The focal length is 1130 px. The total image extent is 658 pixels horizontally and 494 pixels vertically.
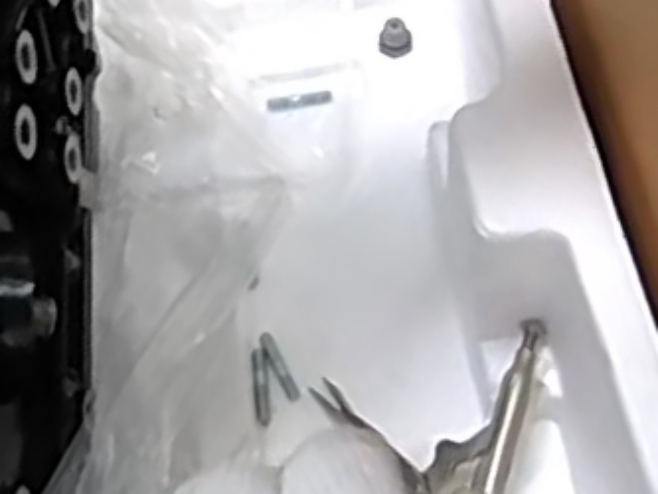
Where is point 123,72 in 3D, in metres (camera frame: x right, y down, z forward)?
(-0.135, -0.115, 0.749)

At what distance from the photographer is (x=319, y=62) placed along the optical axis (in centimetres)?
78.4

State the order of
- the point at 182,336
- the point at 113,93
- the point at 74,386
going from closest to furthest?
1. the point at 74,386
2. the point at 182,336
3. the point at 113,93

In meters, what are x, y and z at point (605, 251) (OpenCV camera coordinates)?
(0.127, 0.002, 0.515)

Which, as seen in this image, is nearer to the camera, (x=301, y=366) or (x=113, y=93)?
(x=301, y=366)

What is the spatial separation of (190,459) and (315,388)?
9.5 centimetres

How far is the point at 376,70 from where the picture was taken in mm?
772

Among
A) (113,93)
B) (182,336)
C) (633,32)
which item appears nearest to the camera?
(633,32)

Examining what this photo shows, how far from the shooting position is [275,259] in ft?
2.334

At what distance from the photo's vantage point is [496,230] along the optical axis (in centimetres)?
52.6

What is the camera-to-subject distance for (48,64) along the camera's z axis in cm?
52.3

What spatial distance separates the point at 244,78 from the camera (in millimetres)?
782

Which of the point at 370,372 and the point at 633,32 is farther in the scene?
the point at 370,372

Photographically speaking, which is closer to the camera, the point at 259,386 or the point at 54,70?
the point at 54,70

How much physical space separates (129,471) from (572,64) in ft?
0.945

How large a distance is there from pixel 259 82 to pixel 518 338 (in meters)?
0.276

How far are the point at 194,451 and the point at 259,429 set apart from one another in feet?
0.179

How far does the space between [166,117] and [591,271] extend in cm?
33.7

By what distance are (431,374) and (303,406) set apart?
0.077 metres

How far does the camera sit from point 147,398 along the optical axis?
1.837ft

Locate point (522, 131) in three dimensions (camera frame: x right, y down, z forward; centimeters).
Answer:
(9.4, -5.6, 54.5)

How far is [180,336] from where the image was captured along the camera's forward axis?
598 millimetres

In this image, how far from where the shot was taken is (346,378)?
2.207ft
